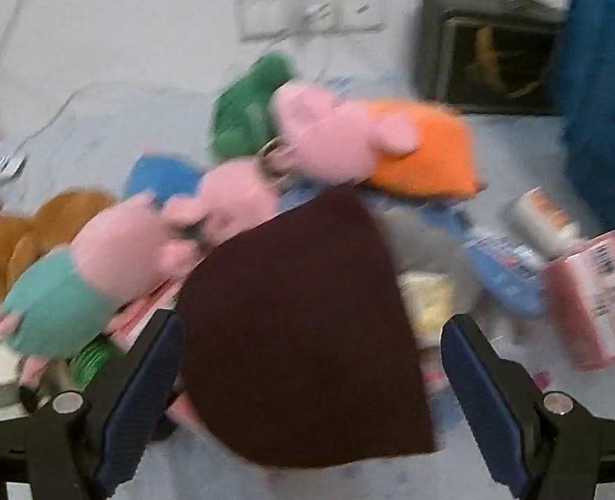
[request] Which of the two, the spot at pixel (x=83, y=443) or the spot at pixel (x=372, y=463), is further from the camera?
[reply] spot at pixel (x=372, y=463)
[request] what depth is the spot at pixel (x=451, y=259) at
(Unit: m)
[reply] 0.326
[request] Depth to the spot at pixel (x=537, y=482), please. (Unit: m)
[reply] 0.059
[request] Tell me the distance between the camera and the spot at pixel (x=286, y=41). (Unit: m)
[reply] 0.659
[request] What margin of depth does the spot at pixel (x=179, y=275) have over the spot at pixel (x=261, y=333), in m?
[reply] 0.055
